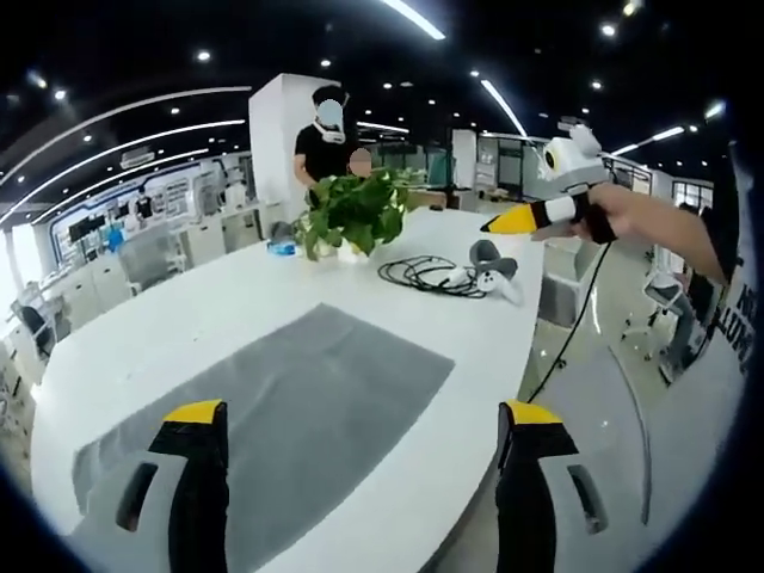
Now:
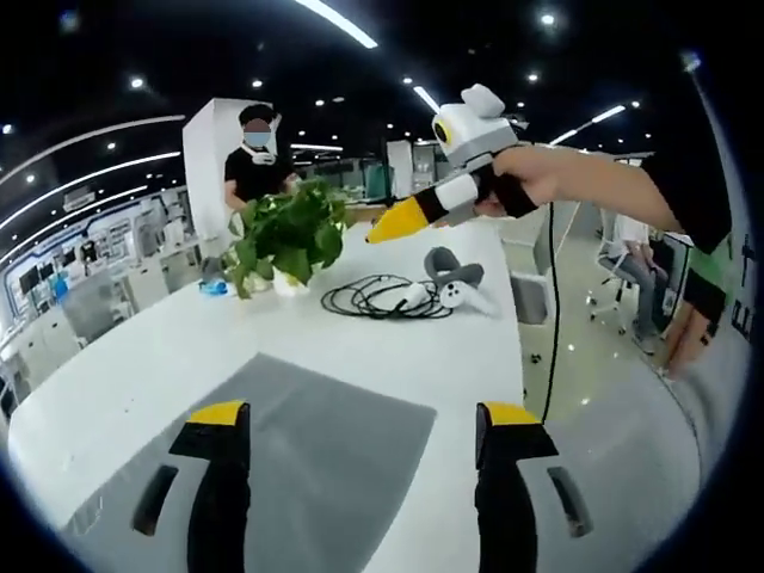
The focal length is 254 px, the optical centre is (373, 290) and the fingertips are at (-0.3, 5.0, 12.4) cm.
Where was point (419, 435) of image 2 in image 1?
[437, 377]
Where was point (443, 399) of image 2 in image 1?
[463, 357]
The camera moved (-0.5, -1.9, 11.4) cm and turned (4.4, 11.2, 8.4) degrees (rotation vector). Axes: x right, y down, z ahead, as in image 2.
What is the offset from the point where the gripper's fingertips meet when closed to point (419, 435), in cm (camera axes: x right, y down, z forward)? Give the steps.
In image 1: (437, 377)
Lens distortion: too large to triangulate
Depth by eye ≈ 26.7 cm
Right of the camera ≈ 5.6 cm
Down from the camera ≈ 17.4 cm
Offset = (right, down, depth) - fingertips = (5.6, 17.4, 26.7) - (-0.3, 5.0, 12.4) = (5.9, 12.4, 14.3) cm
Between the fingers? no
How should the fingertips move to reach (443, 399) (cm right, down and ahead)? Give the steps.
In image 1: (463, 357)
Lens distortion: too large to triangulate
Depth by eye ≈ 31.5 cm
Right of the camera ≈ 9.6 cm
Down from the camera ≈ 14.9 cm
Offset = (right, down, depth) - fingertips = (9.6, 14.9, 31.5) - (-0.3, 5.0, 12.4) = (9.9, 9.9, 19.1) cm
Between the fingers? no
